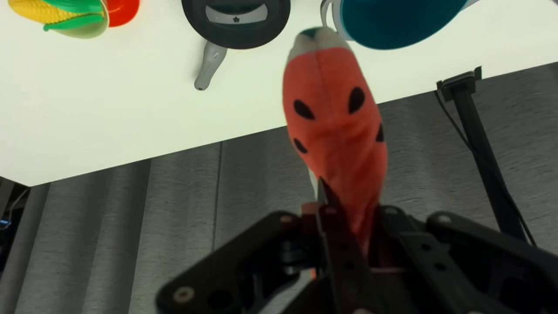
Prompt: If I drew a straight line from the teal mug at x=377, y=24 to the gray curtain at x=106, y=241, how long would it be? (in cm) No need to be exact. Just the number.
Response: 103

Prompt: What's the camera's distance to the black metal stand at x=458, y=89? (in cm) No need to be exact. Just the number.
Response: 53

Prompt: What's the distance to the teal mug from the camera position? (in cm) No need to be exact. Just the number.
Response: 34

